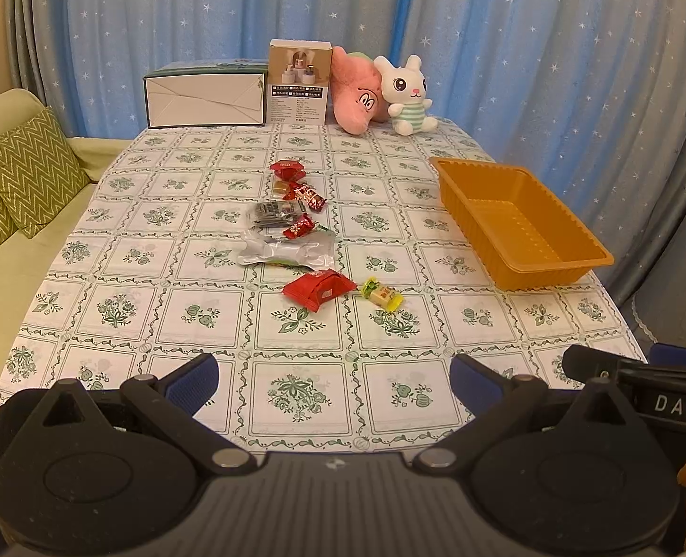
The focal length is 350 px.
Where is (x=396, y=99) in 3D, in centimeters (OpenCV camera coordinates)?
(12.2, -39.6, 70.9)

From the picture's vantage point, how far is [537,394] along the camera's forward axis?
0.266 feet

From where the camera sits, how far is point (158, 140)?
0.626 m

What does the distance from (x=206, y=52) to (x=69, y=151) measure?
0.657 m

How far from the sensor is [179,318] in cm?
34.0

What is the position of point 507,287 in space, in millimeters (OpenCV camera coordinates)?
(212, 12, 421)

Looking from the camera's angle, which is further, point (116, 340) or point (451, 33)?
point (451, 33)

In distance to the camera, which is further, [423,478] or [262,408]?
[262,408]

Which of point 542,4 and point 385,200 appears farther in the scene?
point 542,4

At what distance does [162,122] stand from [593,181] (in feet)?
4.524

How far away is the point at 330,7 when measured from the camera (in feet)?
2.566

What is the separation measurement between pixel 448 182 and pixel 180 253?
38.3cm

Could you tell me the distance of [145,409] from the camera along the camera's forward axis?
0.073 m

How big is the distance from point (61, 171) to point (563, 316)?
1.485 metres

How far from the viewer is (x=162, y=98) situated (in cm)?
62.9

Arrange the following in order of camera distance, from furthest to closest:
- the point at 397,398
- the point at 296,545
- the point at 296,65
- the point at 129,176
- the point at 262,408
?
the point at 296,65 → the point at 129,176 → the point at 397,398 → the point at 262,408 → the point at 296,545

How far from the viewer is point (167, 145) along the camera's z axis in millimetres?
611

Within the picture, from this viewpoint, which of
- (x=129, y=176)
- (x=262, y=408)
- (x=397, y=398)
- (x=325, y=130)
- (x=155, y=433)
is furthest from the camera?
(x=325, y=130)

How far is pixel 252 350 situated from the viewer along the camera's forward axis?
328 millimetres

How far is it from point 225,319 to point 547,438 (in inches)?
13.07

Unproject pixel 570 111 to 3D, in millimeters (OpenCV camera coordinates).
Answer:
(724, -521, 859)

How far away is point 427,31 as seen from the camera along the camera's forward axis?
2.499 ft

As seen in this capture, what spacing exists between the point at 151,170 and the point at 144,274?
0.269 metres
